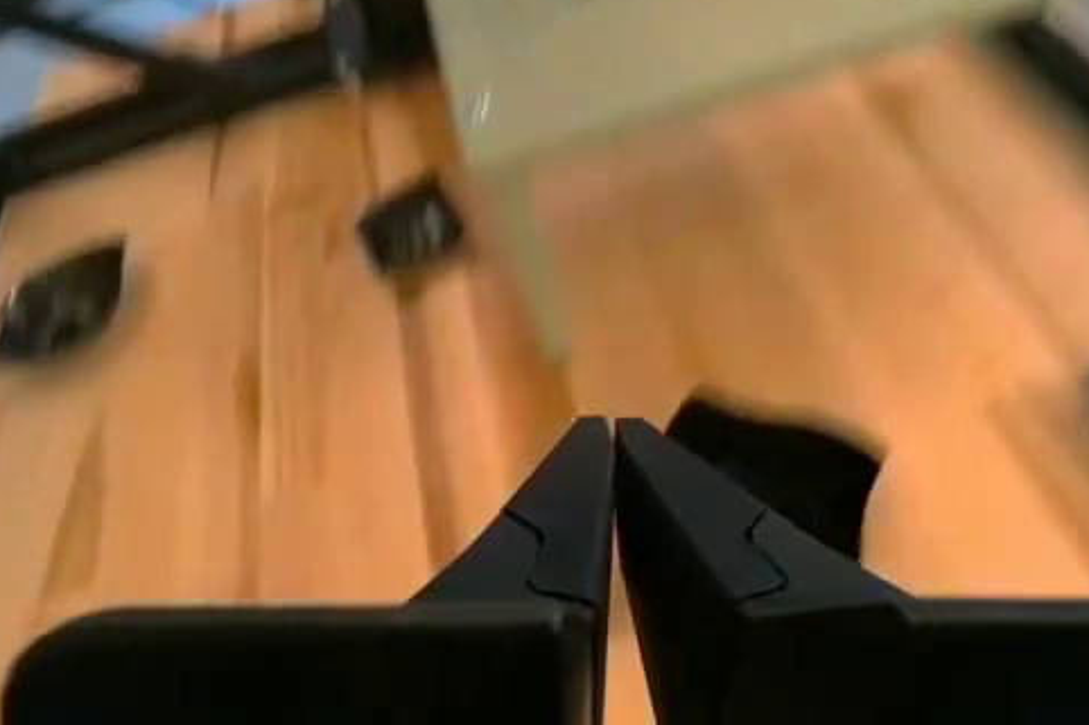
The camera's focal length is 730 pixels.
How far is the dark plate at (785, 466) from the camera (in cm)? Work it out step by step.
Real span ≈ 8.1 cm
Opposite edges: (694, 396), (864, 508)
Apparent span = √((864 − 694)² + (508 − 396)²) = 204 px
Depth = focal length × real span / apparent span = 730 × 8.1 / 204 = 29.0 cm
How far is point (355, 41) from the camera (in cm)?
56.0
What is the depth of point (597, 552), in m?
0.066
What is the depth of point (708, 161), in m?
0.448
